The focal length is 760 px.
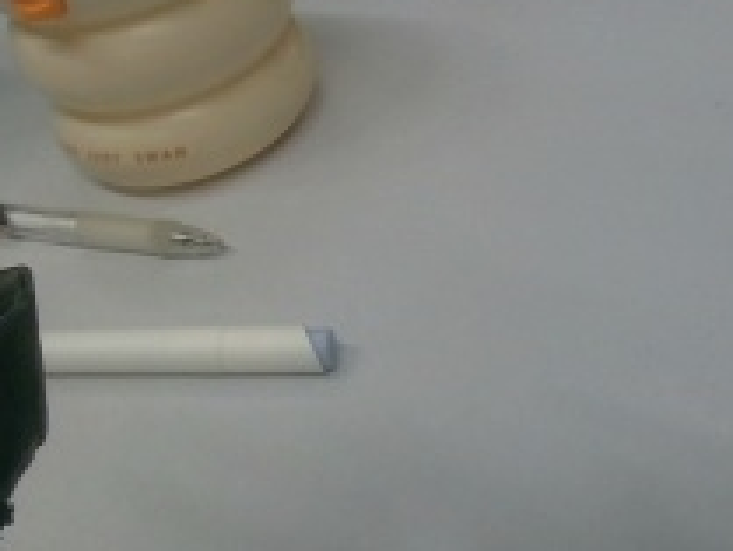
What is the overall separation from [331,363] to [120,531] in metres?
0.067

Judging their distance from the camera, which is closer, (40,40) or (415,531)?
(415,531)

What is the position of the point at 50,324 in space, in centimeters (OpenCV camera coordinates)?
(-10.0, 1.5, 23.6)

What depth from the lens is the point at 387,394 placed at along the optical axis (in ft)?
0.640

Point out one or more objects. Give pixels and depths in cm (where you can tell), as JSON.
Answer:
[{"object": "cream ringed cup", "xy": [142, 1], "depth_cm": 21.9}, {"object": "clear pen", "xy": [61, 226]}, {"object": "white marker", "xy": [184, 352], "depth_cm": 20.5}]

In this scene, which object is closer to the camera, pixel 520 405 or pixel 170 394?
pixel 520 405

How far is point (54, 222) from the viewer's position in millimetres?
264

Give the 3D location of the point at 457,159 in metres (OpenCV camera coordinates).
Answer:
(0.030, -0.039, 0.257)

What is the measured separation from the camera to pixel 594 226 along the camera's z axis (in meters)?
0.224

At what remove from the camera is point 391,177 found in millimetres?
257

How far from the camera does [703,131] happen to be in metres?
0.244

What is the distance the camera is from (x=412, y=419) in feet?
0.620

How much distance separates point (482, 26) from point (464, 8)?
19 mm

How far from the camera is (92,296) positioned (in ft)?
0.794

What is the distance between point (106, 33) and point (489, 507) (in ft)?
0.564

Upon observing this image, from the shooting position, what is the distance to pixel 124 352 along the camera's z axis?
0.210 meters

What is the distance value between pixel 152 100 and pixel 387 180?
0.081 m

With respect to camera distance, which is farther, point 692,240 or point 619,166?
point 619,166
